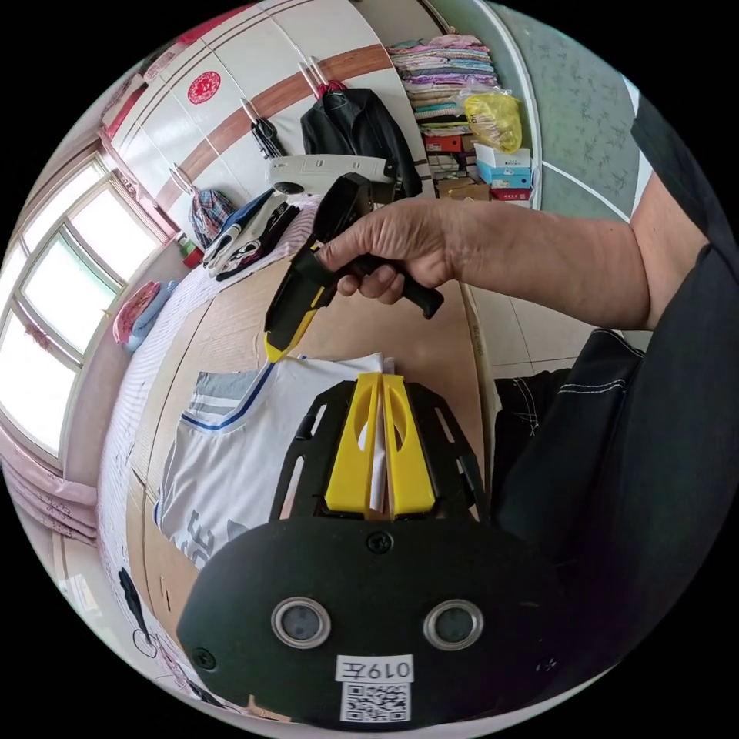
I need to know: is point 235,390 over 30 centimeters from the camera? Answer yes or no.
yes

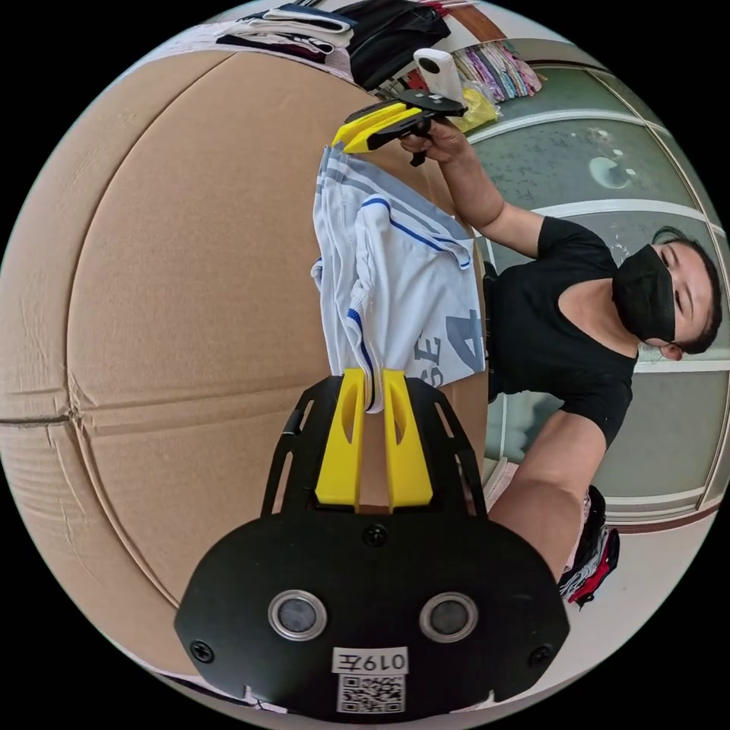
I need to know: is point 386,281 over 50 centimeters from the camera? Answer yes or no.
no

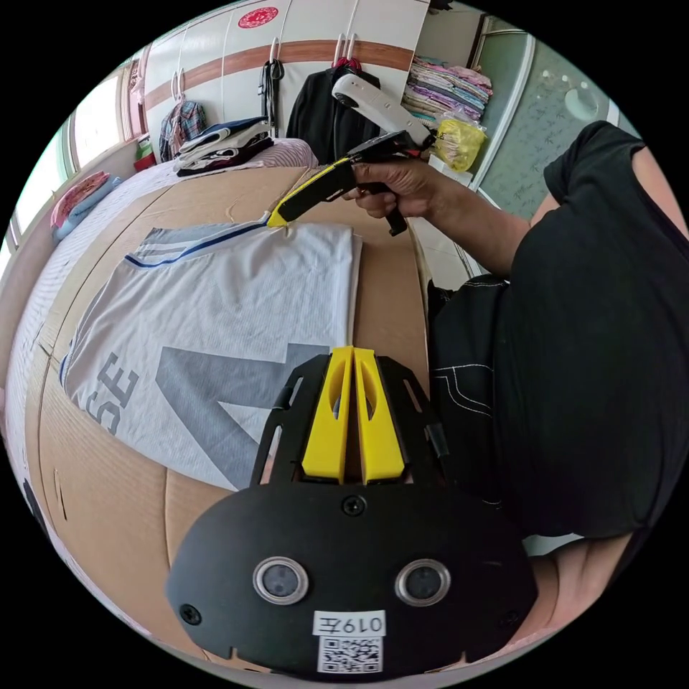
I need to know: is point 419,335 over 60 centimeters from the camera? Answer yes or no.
no

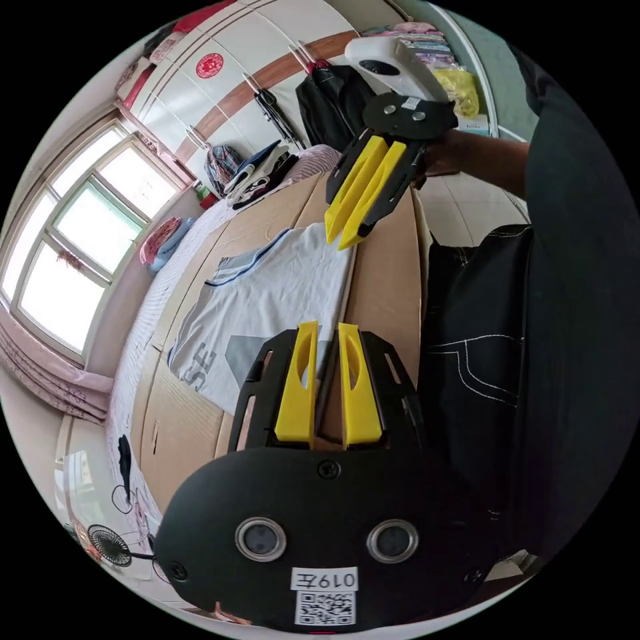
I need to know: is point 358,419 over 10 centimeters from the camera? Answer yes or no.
no

